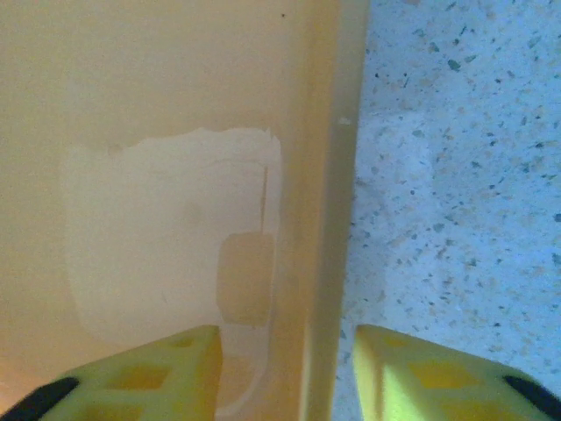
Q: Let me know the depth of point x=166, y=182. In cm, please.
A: Approximately 13.1 centimeters
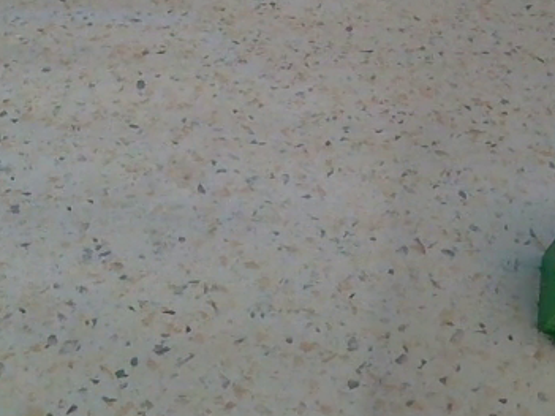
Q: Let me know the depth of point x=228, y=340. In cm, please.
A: Approximately 17.5 centimeters
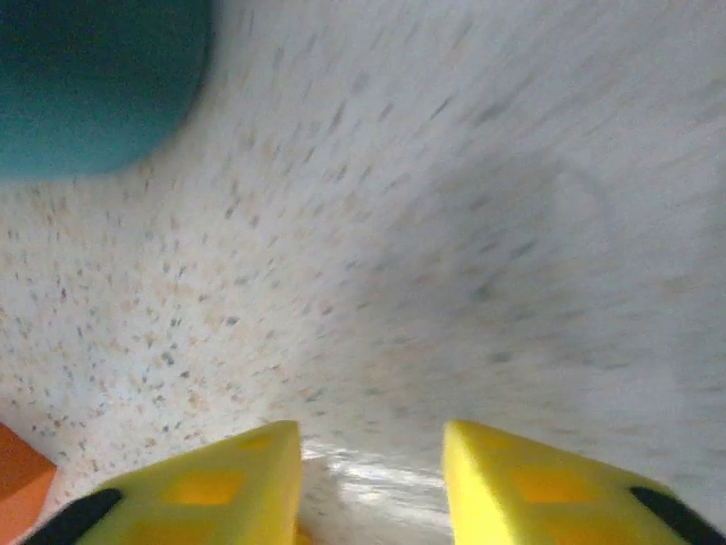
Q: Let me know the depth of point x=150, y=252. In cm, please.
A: Approximately 13.8 centimeters
